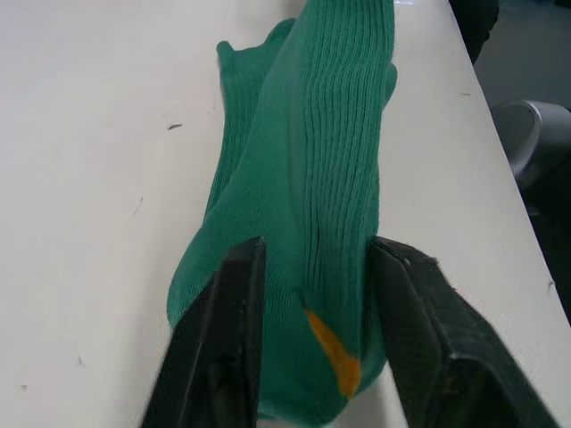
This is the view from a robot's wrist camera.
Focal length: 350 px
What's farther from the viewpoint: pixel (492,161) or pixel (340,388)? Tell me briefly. Pixel (492,161) is the farther one.
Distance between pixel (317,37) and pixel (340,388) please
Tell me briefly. Roughly 4.5 inches.
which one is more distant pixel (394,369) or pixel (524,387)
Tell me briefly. Pixel (394,369), by depth.
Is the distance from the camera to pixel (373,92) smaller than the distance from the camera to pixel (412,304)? No
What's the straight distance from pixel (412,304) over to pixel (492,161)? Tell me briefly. 5.1 inches
